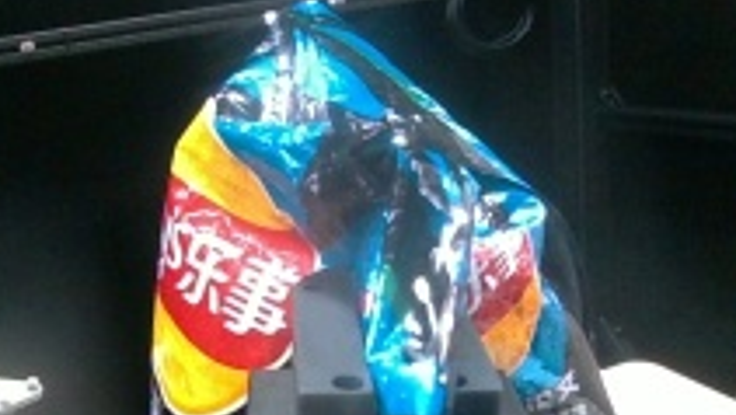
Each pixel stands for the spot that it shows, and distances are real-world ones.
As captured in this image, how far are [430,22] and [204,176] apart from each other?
1.492m

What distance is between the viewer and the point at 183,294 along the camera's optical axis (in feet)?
0.474

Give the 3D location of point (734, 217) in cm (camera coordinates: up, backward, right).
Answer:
(-2.2, -138.1, 63.3)

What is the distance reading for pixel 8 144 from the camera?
1198mm

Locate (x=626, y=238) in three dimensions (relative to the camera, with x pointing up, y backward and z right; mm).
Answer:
(-68, -1601, 523)

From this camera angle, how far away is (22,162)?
1.211 m

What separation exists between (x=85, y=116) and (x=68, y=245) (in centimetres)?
22.1

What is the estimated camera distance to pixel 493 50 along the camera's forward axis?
166.6 centimetres

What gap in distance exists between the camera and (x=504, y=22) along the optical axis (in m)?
1.669

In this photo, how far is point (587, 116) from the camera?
159.5cm

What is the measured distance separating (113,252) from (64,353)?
20.0 cm

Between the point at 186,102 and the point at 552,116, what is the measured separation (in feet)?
2.566

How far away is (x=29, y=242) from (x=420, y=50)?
0.845 meters

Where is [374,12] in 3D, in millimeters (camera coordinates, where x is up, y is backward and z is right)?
(372, -1506, 10)

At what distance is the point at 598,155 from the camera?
5.283 ft

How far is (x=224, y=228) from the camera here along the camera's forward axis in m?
0.139

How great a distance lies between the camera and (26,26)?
119.4 cm
